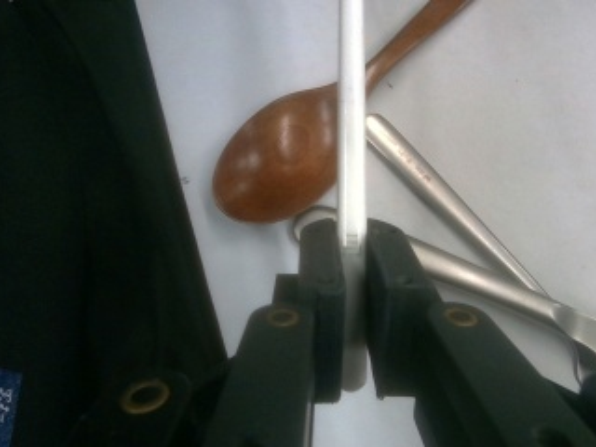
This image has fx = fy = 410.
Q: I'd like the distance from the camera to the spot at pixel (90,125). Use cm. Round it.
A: Approximately 17 centimeters.
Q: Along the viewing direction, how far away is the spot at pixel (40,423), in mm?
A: 150 millimeters.
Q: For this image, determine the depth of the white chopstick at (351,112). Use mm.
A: It's about 93 millimeters away.
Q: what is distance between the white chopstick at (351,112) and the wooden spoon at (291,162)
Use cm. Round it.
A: Roughly 6 centimeters in a straight line.
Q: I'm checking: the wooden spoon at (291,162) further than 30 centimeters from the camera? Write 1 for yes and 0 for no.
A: 0
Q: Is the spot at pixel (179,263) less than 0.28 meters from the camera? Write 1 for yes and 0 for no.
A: 1
